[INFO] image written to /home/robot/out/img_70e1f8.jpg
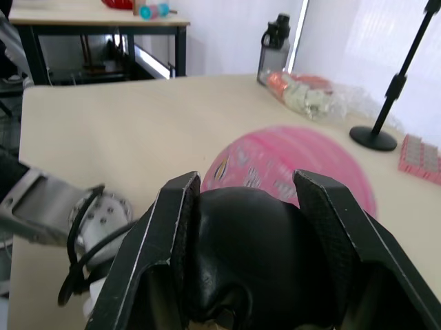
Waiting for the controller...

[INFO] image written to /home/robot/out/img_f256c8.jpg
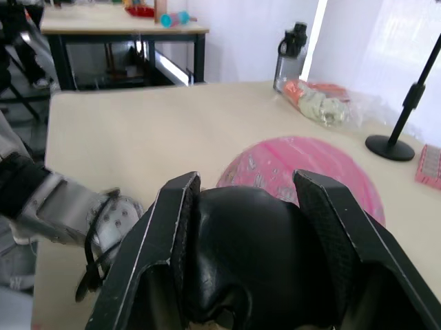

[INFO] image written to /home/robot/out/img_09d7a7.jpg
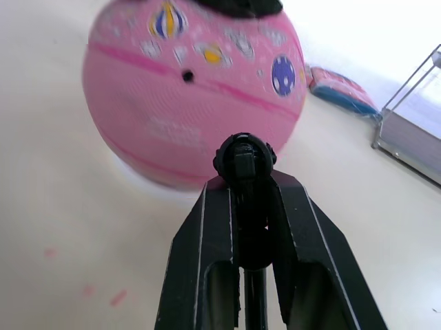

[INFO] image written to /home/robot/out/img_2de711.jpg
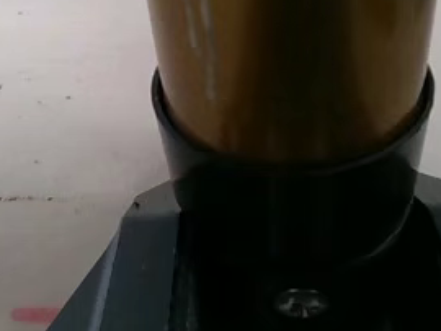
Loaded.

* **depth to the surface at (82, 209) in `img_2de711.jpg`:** 0.108 m
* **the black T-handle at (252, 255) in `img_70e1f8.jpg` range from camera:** 0.066 m
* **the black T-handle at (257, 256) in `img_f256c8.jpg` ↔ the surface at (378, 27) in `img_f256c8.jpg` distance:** 0.950 m
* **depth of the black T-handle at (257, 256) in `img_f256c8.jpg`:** 0.067 m
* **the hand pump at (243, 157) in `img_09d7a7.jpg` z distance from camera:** 0.083 m
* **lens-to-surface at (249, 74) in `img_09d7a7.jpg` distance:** 0.167 m
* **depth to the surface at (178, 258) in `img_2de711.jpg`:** 0.070 m
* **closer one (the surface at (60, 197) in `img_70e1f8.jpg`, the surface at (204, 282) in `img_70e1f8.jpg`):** the surface at (204, 282) in `img_70e1f8.jpg`
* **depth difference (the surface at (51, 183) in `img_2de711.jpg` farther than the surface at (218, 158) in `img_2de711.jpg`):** 0.047 m
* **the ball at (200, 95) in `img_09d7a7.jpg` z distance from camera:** 0.159 m
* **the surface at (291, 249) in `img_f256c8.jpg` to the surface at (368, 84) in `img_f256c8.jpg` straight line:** 0.930 m
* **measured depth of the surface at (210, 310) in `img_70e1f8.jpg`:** 0.061 m
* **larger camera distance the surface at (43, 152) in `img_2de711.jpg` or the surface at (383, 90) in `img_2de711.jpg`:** the surface at (43, 152) in `img_2de711.jpg`
